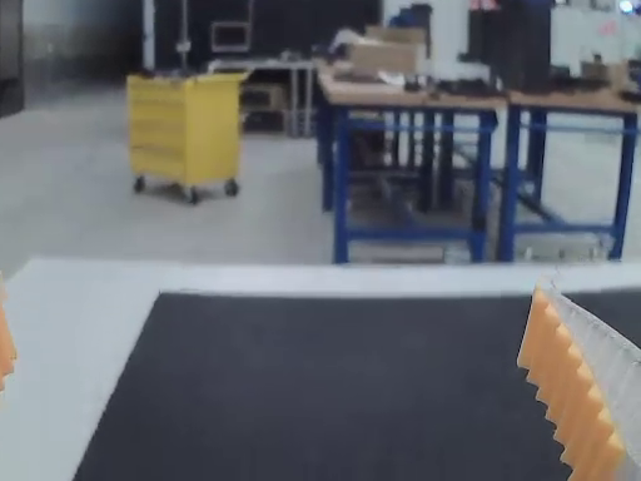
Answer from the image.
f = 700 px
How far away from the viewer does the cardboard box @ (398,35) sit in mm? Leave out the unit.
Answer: 4297
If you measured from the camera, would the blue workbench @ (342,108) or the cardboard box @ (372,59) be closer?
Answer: blue workbench
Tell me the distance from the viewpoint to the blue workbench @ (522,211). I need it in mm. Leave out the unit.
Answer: 4057
